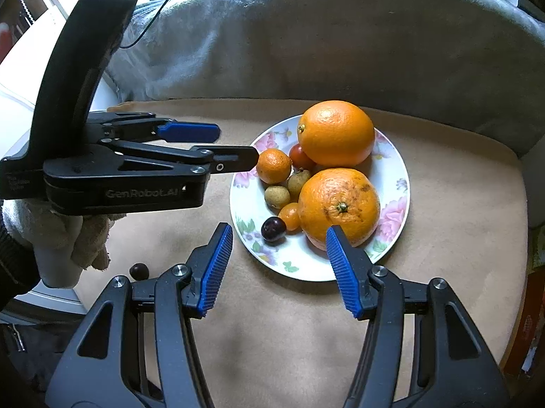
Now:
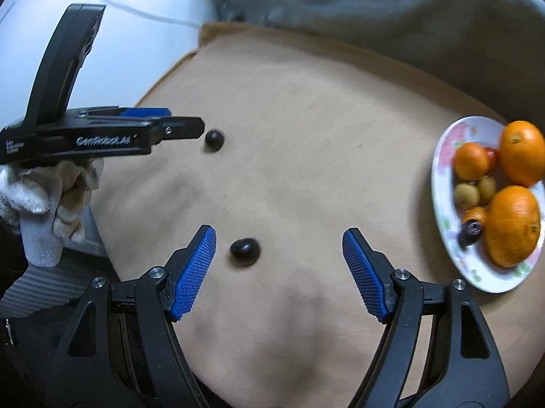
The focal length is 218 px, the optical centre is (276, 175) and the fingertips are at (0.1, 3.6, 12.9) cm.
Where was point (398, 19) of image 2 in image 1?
[203, 69]
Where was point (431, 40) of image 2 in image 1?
[232, 73]
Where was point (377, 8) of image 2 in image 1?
[190, 66]
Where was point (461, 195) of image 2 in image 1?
[267, 198]
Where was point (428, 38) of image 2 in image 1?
[229, 73]
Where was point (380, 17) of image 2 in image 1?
[194, 72]
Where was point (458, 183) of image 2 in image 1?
[267, 187]
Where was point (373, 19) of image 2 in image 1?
[191, 76]
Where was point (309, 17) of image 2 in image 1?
[161, 88]
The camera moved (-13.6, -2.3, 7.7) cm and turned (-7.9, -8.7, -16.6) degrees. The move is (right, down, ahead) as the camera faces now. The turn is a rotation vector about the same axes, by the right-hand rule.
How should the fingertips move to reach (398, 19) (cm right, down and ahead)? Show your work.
Match in image 1: (203, 69)
Lens distortion: too large to triangulate
Depth by eye ≈ 15.4 cm
Right of the camera ≈ 12.6 cm
Down from the camera ≈ -16.1 cm
Offset = (right, down, depth) − fingertips = (12.6, -16.1, 15.4) − (0.1, 3.6, 12.9) = (12.5, -19.7, 2.5) cm
Between the fingers? no
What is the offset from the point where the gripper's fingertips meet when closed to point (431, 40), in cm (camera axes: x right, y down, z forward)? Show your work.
Match in image 1: (232, 73)
Lens distortion: too large to triangulate
Depth by eye ≈ 14.7 cm
Right of the camera ≈ 16.0 cm
Down from the camera ≈ -13.9 cm
Offset = (right, down, depth) − fingertips = (16.0, -13.9, 14.7) − (0.1, 3.6, 12.9) = (15.9, -17.5, 1.8) cm
Between the fingers? no
